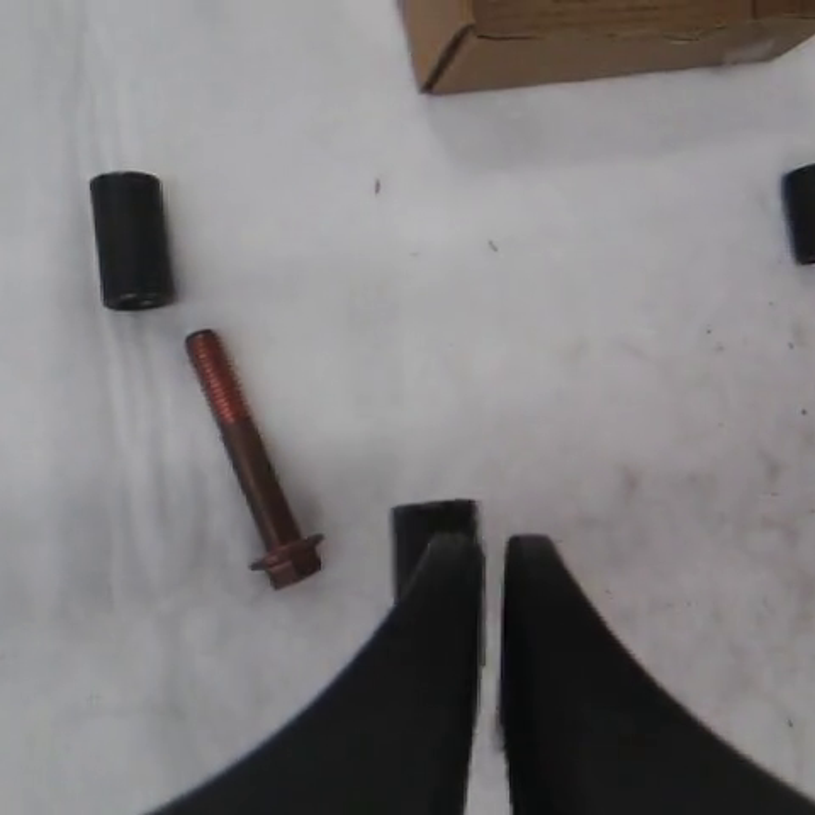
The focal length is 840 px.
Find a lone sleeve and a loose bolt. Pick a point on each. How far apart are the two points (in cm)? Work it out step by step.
Lone sleeve: at (131, 238), depth: about 21.8 cm
Loose bolt: at (255, 460), depth: about 22.9 cm
Offset across the image: about 6.6 cm
Depth offset = 22.9 - 21.8 = 1.1 cm
Straight-line distance = sqrt(offset across the image^2 + depth offset^2) = sqrt(6.6^2 + 1.1^2) = 6.7 cm
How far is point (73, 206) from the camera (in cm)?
22.8
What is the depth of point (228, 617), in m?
0.230
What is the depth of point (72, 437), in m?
0.221
